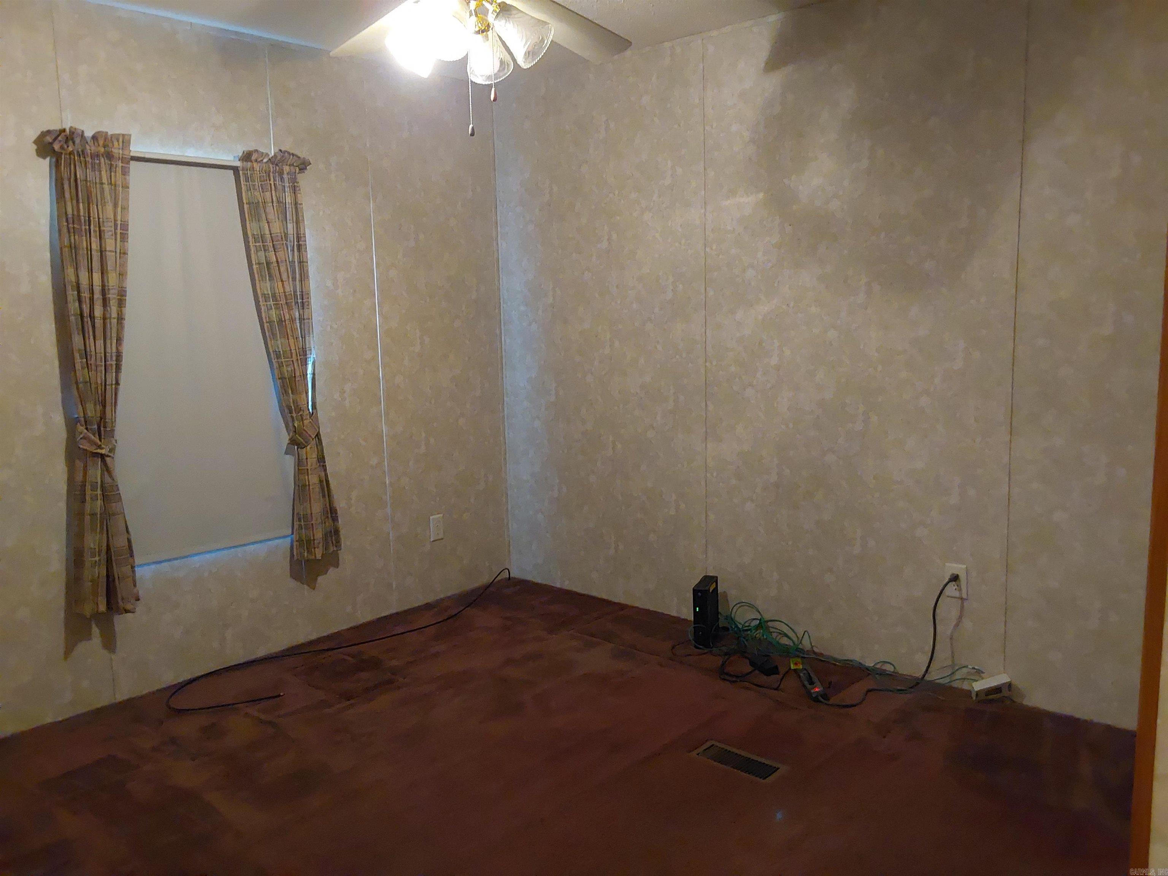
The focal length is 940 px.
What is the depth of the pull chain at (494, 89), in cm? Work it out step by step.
Edges: (498, 41), (493, 101)
Actual span ≈ 14.3 cm
Apparent span = sqrt((498 - 493)^2 + (101 - 41)^2) = 60 px
Depth = focal length * actual span / apparent span = 940 * 14.3 / 60 = 224.0 cm
